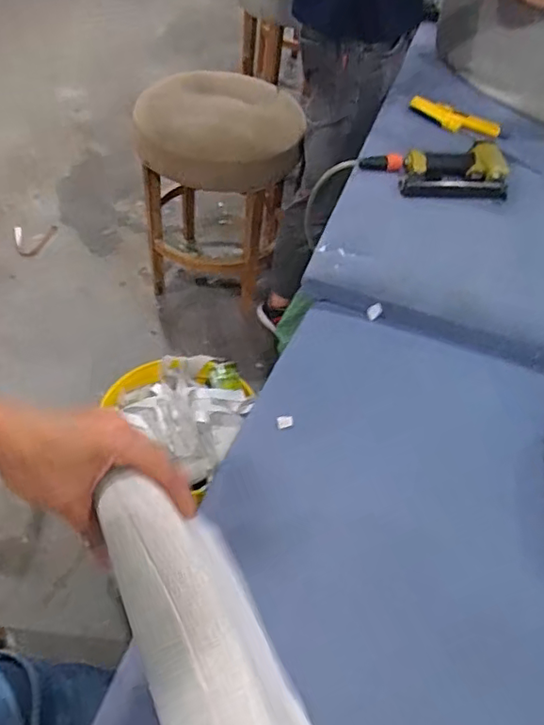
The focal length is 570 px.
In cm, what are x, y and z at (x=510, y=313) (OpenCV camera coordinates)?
(34.1, -7.1, 81.4)

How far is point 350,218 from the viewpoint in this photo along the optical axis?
2.952 feet

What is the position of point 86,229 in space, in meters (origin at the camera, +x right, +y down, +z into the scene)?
(-0.655, -0.469, 2.005)

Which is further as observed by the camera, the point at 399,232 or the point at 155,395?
the point at 155,395

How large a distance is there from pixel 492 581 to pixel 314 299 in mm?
439

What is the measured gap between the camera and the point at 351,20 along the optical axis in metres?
1.091

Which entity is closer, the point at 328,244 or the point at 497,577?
the point at 497,577

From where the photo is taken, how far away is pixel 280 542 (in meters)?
0.610

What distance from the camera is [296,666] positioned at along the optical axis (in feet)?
1.767

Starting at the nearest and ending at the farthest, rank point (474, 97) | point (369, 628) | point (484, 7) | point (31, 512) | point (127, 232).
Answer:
point (369, 628)
point (484, 7)
point (474, 97)
point (31, 512)
point (127, 232)

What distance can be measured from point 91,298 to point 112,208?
0.392 metres

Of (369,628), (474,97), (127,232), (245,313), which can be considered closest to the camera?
(369,628)

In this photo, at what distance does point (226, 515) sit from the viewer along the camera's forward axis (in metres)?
0.621

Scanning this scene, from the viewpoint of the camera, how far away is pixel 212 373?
3.800 ft

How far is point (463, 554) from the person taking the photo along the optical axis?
59.2 centimetres

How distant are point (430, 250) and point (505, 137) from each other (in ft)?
1.314

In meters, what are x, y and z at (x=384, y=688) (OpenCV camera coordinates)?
(0.105, 0.304, 0.530)

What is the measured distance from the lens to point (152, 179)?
5.026 ft

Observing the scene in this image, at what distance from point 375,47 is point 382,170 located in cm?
30.4

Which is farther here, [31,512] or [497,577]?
[31,512]

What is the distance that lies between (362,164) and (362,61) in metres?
0.292

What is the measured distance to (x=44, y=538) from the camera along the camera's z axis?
4.458 feet

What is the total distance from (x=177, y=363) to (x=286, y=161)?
0.569m
